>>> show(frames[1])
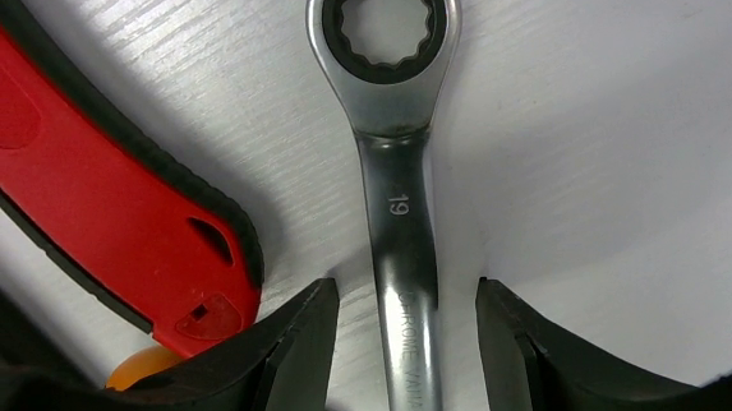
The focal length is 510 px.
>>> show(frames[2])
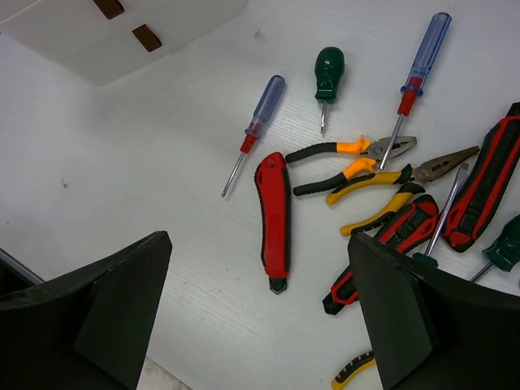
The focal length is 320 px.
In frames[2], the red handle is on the right.
